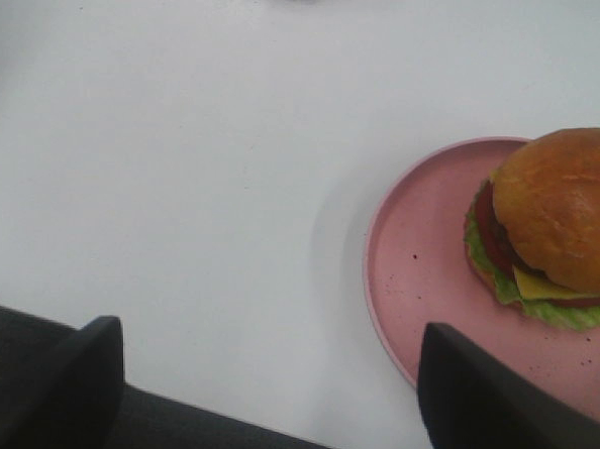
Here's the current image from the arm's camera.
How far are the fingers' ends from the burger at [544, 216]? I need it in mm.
223 mm.
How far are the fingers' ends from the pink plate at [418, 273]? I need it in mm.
242 mm.
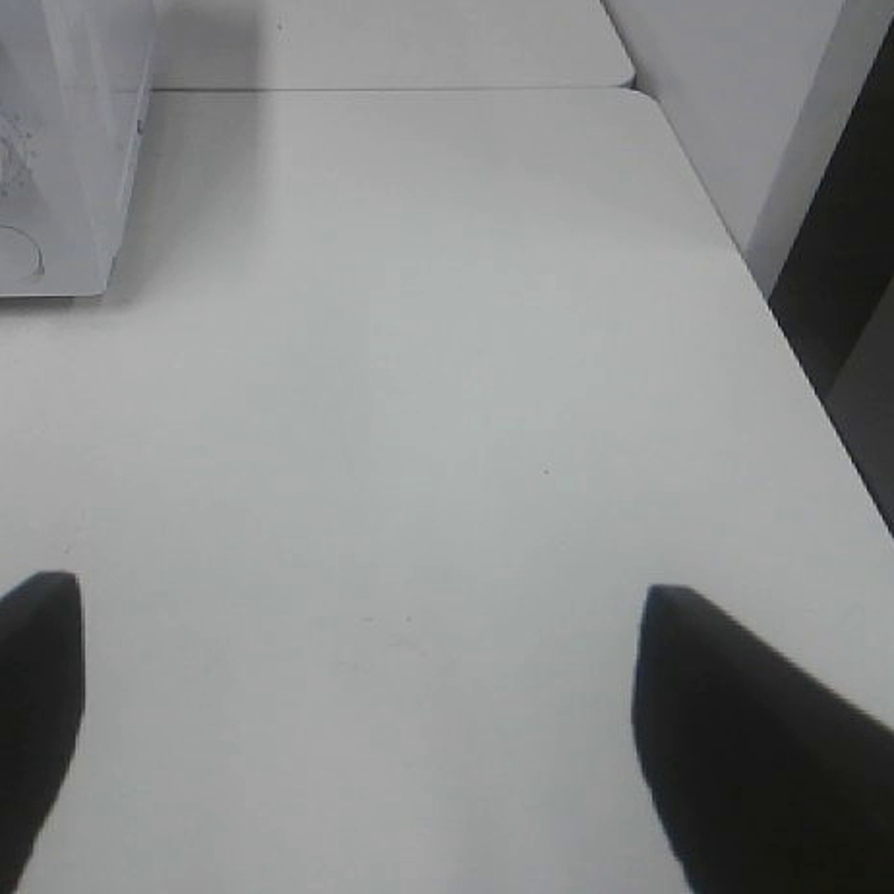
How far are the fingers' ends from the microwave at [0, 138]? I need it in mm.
377 mm.
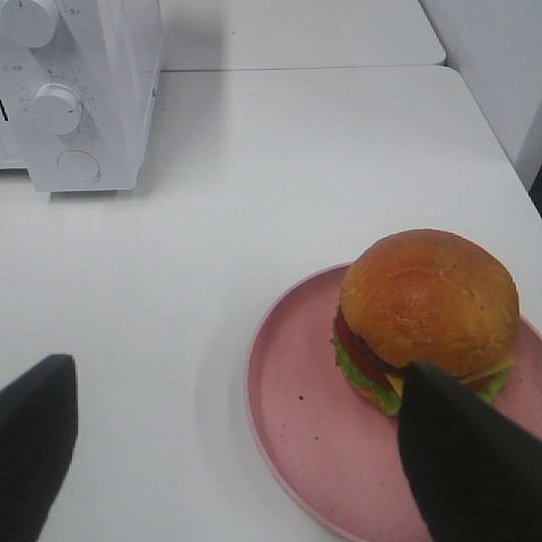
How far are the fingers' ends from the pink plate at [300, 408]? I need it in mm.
267 mm.
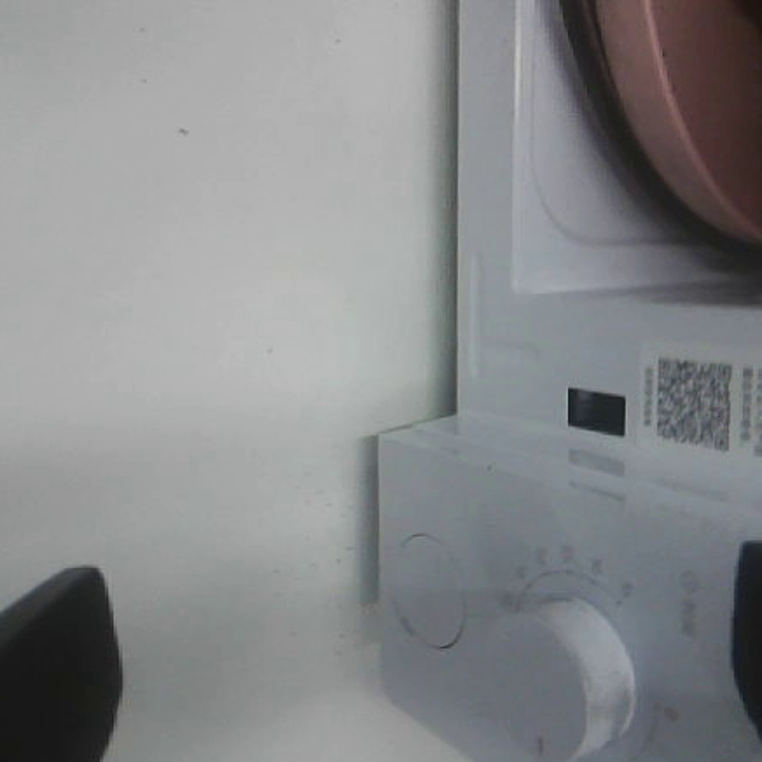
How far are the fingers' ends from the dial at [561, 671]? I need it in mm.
100 mm.
